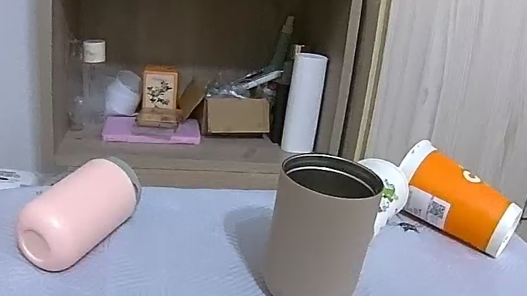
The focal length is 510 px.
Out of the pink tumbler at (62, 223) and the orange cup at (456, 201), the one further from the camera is the orange cup.
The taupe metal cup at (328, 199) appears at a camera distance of 32 centimeters.
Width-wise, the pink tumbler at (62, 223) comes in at 6 centimeters.
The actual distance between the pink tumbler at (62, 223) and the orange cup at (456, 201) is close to 38 centimeters.
